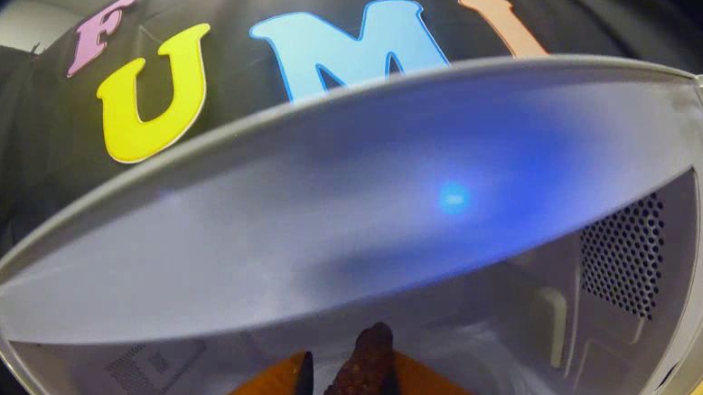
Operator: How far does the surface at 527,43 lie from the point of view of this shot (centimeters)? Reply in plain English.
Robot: 46.2 centimetres, roughly.
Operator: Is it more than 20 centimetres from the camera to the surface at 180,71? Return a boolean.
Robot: True
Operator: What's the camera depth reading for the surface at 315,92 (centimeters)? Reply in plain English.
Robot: It's roughly 44.3 centimetres from the lens.
